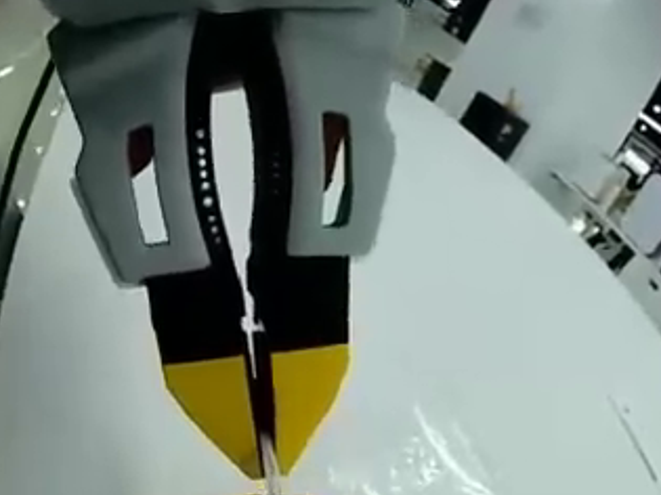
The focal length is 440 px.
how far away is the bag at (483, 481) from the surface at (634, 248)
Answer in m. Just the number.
2.229
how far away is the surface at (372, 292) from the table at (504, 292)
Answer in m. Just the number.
0.225
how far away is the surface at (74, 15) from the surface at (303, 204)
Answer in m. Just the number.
0.066
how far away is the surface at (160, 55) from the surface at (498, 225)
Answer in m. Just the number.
0.711
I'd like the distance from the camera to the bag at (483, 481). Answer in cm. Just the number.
25.1
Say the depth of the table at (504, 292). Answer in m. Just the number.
0.502
